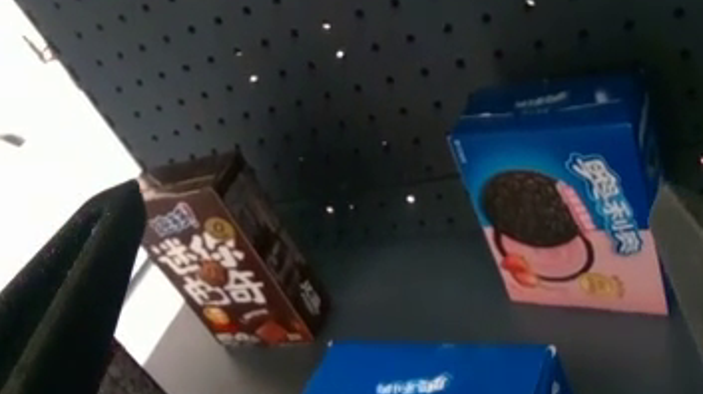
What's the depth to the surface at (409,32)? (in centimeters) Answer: Around 41.0 centimeters
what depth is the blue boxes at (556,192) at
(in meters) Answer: Around 0.344 meters
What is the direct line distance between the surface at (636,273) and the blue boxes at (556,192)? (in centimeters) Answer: Around 7.0 centimeters
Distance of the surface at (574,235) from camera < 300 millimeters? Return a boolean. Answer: False
